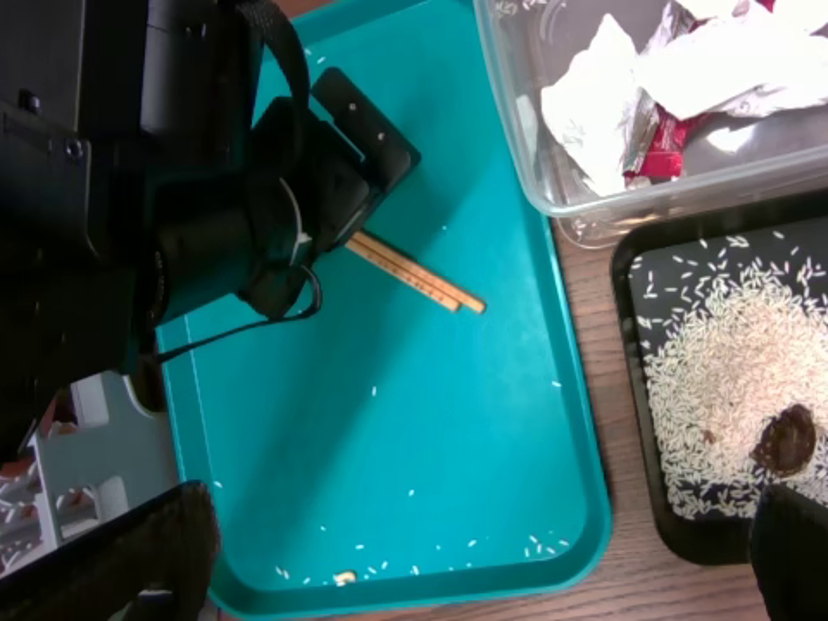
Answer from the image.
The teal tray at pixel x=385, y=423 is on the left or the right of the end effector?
left
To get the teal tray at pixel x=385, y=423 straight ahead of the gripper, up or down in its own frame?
down
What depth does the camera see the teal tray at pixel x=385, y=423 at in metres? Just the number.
0.386
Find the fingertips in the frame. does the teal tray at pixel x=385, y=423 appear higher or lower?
higher
